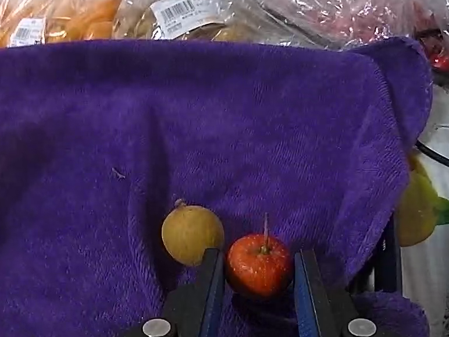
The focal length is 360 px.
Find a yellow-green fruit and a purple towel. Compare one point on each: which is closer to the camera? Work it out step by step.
Yellow-green fruit: pixel (192, 230), depth ~ 13.0 cm
Purple towel: pixel (72, 146), depth ~ 19.0 cm
Depths: 13.0 < 19.0
Closer: yellow-green fruit
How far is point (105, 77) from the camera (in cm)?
21.8
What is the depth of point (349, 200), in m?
0.142
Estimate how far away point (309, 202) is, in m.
0.160
